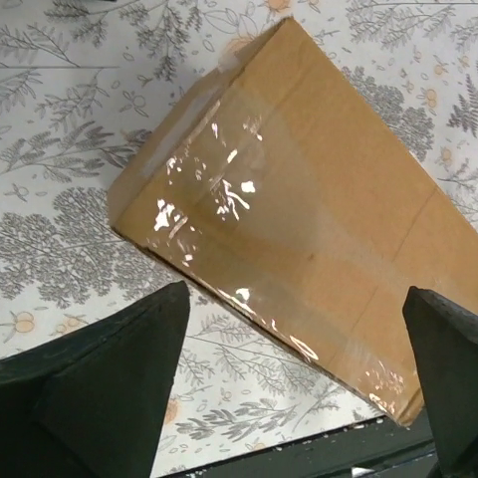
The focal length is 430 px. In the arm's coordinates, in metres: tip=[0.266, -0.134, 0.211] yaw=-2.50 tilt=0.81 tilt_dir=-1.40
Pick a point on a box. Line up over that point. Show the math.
Box: pixel (274, 193)
Spot straight below the gripper: (257, 271)
Error right in the image ≈ 0.007 m
Error up in the image ≈ 0.033 m
Image right, in the arm's axes = (cos(yaw), sin(yaw)) = (cos(-2.50), sin(-2.50)) = (-0.801, -0.598)
Image up, in the arm's axes = (-sin(yaw), cos(yaw)) = (0.598, -0.801)
Move = error right * image right + error up * image up = 0.007 * (-0.801, -0.598) + 0.033 * (0.598, -0.801) = (0.014, -0.031) m
New position = tip + move = (0.266, -0.134) + (0.014, -0.031) = (0.280, -0.165) m
Length of the move = sqrt(0.014^2 + (-0.031)^2) = 0.034 m
Lined up before the move (within 0.02 m)? 0.034 >= 0.02, so no
